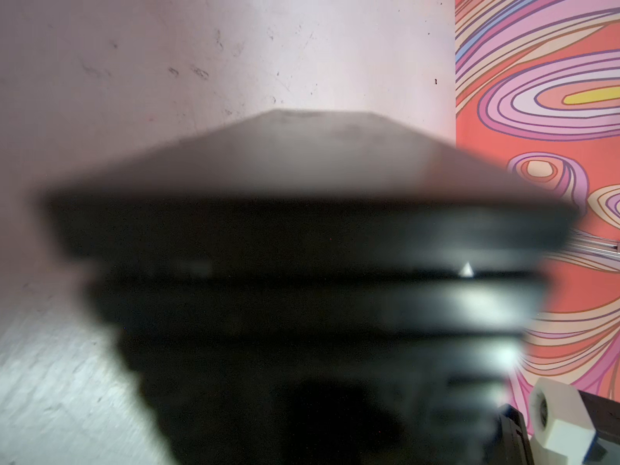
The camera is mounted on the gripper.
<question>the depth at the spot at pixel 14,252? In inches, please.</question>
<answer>3.2</answer>
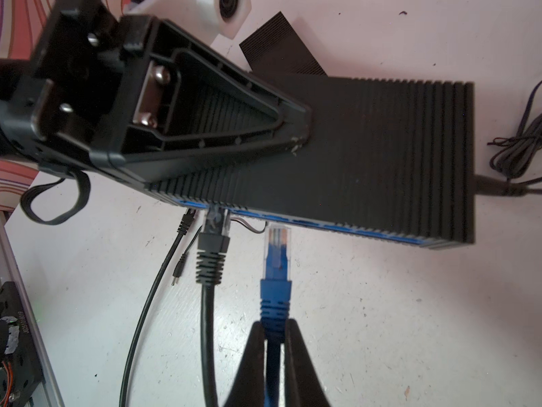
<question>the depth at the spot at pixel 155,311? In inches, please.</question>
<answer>10.9</answer>
